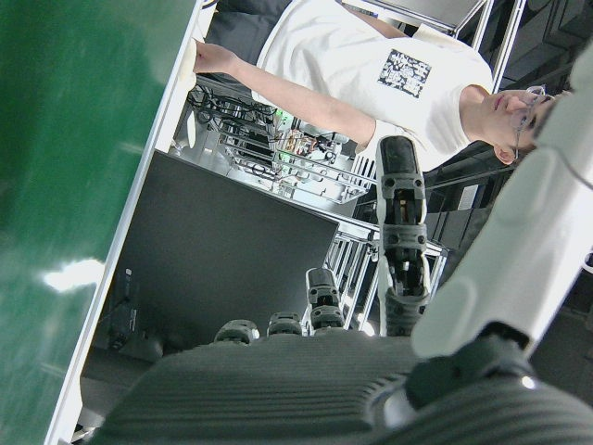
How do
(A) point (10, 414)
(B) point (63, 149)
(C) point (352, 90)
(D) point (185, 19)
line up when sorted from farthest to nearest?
(C) point (352, 90), (D) point (185, 19), (A) point (10, 414), (B) point (63, 149)

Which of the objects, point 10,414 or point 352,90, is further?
point 352,90

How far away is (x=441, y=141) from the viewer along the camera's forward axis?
121.9 centimetres

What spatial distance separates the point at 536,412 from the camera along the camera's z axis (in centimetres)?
6.2

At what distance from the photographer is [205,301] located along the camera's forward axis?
0.57 m

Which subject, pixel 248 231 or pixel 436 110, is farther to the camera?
pixel 436 110

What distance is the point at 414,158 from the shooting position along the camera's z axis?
0.586 ft

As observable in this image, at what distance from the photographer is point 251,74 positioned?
40.79 inches

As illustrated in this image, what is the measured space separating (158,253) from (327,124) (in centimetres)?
67.5

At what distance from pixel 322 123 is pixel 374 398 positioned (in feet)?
3.51

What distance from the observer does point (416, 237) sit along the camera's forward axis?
0.568 ft

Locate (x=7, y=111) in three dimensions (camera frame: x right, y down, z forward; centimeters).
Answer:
(-7.5, -2.9, 11.0)

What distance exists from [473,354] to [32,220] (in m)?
0.13

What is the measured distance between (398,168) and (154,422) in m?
0.14

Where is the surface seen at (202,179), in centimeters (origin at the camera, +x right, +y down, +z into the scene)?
(-11.2, -5.5, 50.8)

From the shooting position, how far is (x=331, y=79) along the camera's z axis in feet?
3.89

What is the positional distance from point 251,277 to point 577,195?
1.592ft

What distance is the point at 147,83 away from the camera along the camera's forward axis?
189 millimetres

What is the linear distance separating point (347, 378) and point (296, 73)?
1.22 metres

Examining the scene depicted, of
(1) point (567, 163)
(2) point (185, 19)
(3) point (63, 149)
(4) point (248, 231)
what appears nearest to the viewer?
(1) point (567, 163)

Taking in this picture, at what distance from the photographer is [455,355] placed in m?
0.07

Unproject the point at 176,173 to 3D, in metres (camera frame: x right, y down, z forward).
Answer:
(-0.145, -0.062, 0.513)

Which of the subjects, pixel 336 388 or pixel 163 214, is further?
pixel 163 214
